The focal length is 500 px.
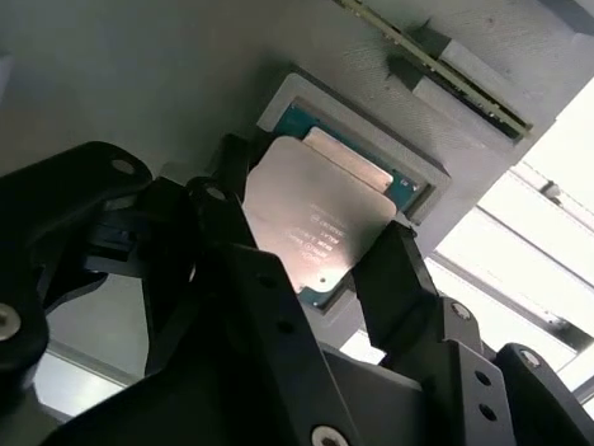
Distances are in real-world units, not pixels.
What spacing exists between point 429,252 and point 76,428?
0.439ft

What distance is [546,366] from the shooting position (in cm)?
11.3

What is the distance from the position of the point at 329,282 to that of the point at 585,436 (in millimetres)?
80

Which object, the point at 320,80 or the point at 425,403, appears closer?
the point at 425,403

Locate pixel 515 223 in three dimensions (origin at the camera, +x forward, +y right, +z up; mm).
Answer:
(175, 75, 0)

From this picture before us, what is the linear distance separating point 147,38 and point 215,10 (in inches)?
0.80

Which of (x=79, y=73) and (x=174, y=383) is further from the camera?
(x=79, y=73)

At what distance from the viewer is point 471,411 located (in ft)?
0.269

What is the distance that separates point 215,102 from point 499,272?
0.117 m

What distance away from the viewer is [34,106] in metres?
0.144

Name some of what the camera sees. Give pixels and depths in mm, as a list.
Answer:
- cpu (317, 225): 148 mm
- grey plastic tray (128, 41): 137 mm

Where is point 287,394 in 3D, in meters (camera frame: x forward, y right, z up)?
(0.065, -0.001, -0.022)

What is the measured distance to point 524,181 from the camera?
0.168 meters

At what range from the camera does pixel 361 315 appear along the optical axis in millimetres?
184

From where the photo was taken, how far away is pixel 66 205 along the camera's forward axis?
8.6 cm

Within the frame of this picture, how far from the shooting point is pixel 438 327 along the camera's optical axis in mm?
110

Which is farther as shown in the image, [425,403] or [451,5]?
[451,5]

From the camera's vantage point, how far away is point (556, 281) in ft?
0.615
